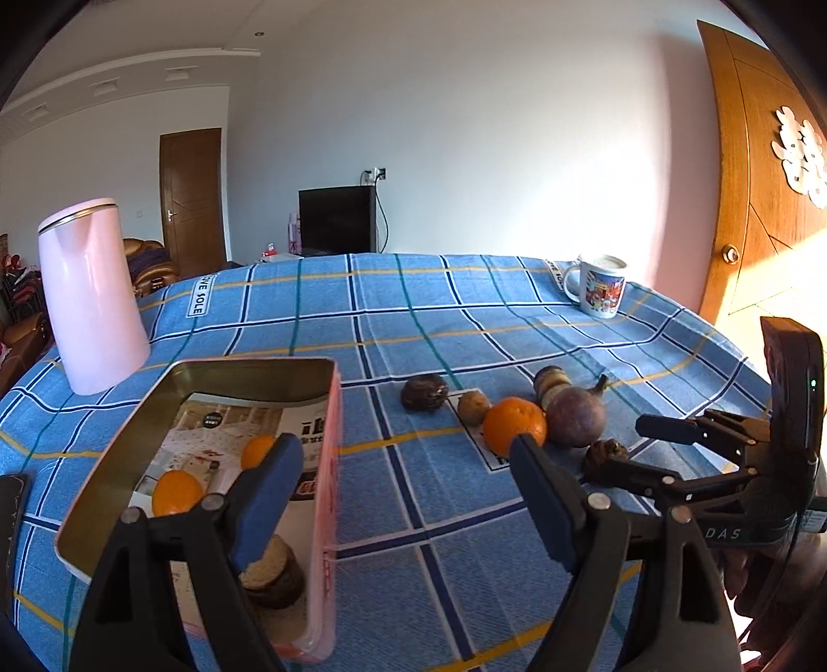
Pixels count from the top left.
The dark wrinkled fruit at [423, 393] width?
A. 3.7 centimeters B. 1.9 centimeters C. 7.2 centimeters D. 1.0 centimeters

A.

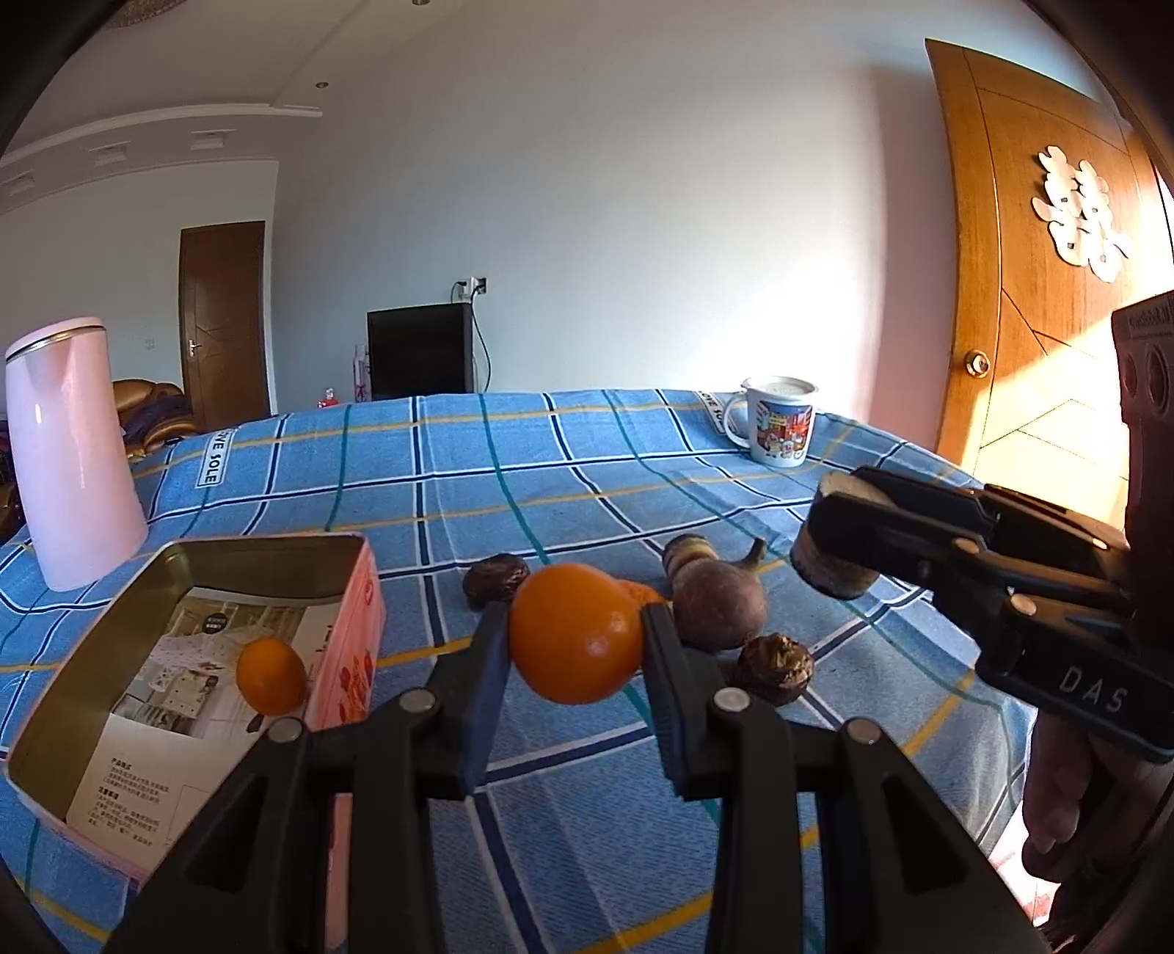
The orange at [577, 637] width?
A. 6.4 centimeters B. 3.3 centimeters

B.

